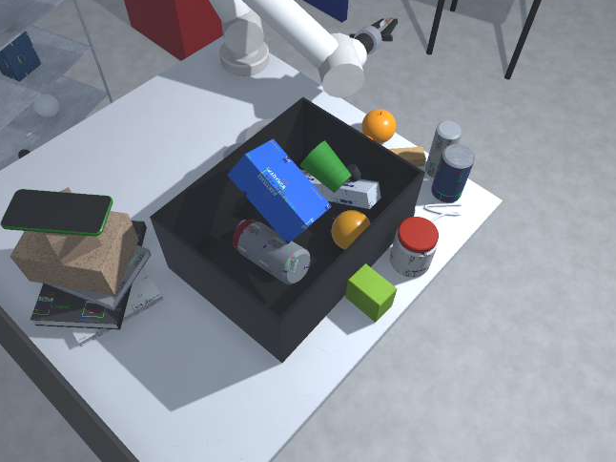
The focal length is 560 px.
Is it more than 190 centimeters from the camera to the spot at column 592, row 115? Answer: yes
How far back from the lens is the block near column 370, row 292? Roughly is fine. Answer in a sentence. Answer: Looking through the camera, the block near column 370, row 292 is about 101 centimeters away.
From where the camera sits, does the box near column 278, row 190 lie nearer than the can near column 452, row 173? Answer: yes
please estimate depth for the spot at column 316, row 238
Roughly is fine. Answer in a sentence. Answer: From the viewpoint of this photo, the spot at column 316, row 238 is 115 centimeters away.
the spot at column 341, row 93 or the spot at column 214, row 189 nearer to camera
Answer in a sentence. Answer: In the comparison between the spot at column 341, row 93 and the spot at column 214, row 189, the closer to the camera is the spot at column 214, row 189.
